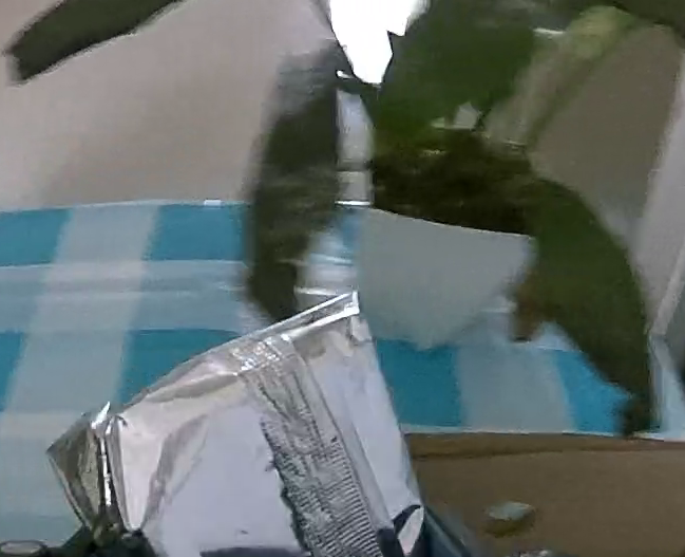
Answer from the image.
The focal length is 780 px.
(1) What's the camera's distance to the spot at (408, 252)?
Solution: around 14.1 inches
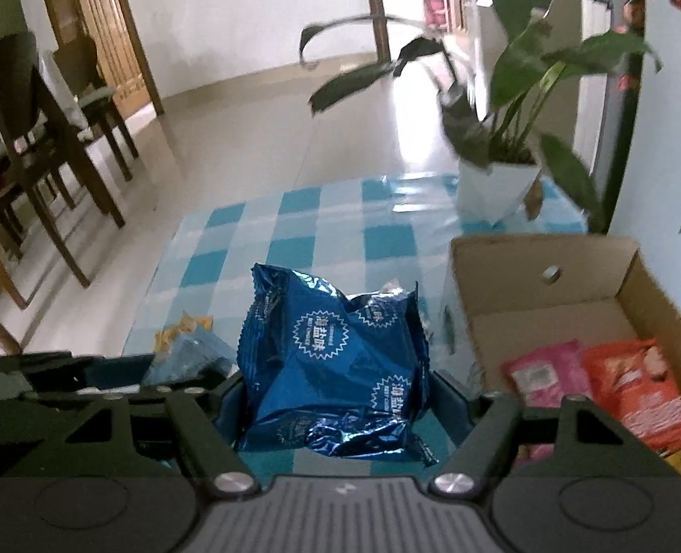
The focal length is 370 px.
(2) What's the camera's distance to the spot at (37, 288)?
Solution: around 40.9 inches
